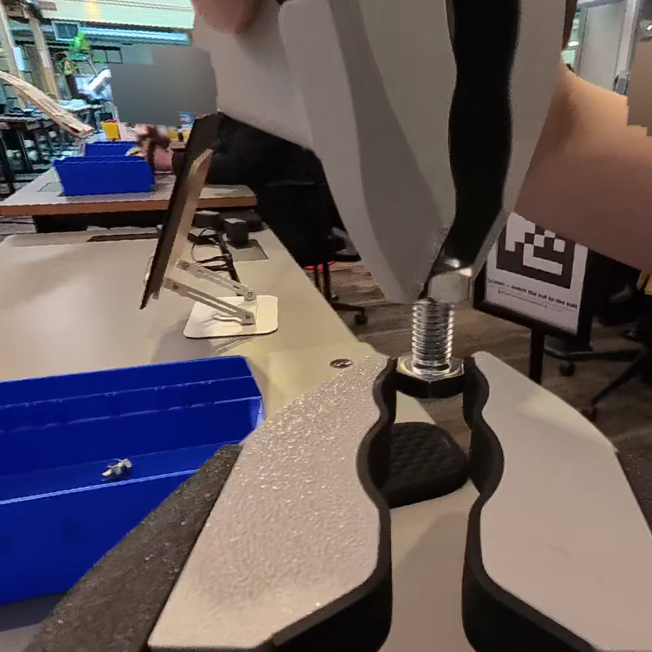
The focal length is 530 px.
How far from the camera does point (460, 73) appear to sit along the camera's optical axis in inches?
4.64

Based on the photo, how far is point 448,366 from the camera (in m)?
0.12

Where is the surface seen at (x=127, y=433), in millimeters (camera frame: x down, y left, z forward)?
(122, 201, 620)

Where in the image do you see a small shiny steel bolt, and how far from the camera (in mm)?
(431,334), 122 mm

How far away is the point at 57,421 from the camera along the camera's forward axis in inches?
23.93

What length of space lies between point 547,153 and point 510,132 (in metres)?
0.27

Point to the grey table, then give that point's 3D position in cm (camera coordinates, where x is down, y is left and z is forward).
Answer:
(28, 308), at (-1.9, 57.2, 124.5)

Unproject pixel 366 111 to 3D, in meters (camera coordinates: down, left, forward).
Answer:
(-0.033, -0.008, 0.090)

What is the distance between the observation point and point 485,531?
0.07 meters

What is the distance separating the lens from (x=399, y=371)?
12.6 centimetres

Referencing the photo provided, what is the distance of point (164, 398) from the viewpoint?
61.7 cm

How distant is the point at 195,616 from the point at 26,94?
254.1 centimetres

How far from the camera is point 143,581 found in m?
0.07

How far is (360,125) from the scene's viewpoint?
0.09m
